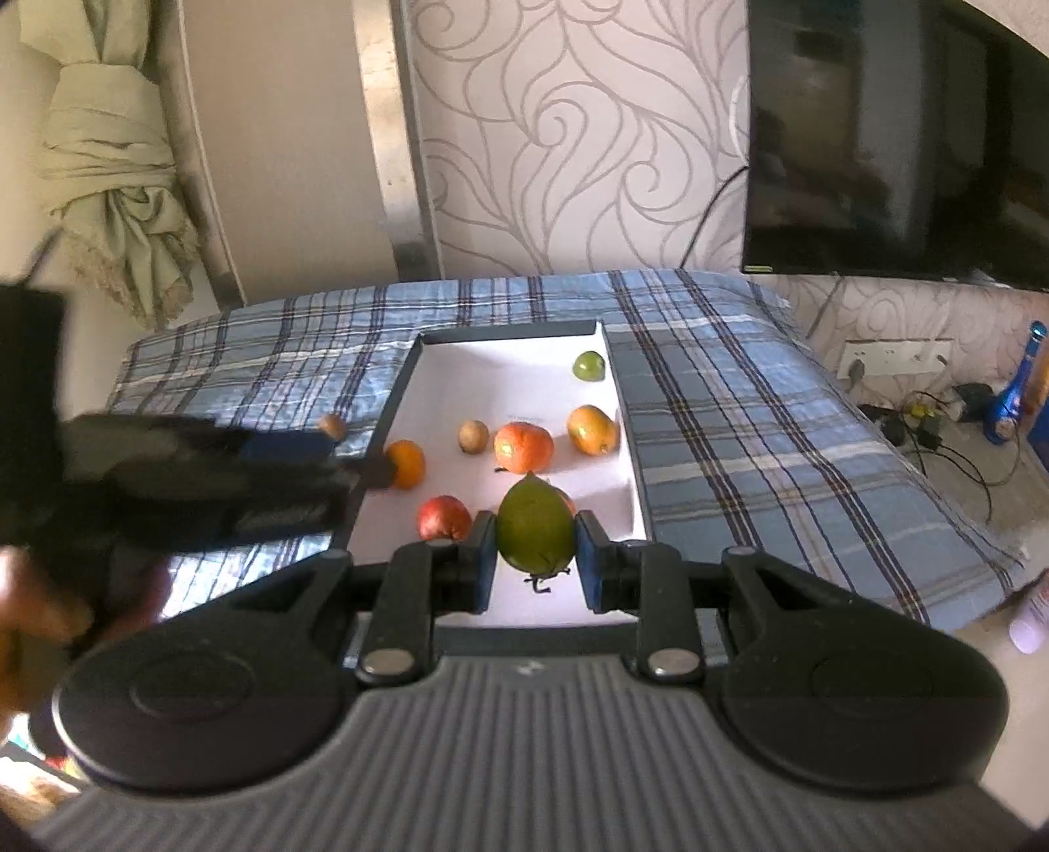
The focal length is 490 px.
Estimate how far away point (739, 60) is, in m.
0.529
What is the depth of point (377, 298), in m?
0.574
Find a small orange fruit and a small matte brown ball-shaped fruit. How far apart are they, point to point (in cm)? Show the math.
Small orange fruit: at (522, 445), depth ≈ 31.8 cm
Small matte brown ball-shaped fruit: at (471, 433), depth ≈ 34.9 cm
Gap across the image ≈ 3.8 cm
Depth gap = 34.9 - 31.8 = 3.1 cm
Straight-line distance = √(gap across the image² + depth gap²) = √(3.8² + 3.1²) = 4.9 cm
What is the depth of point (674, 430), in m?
0.366
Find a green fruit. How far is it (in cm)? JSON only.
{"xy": [533, 522], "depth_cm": 12.3}
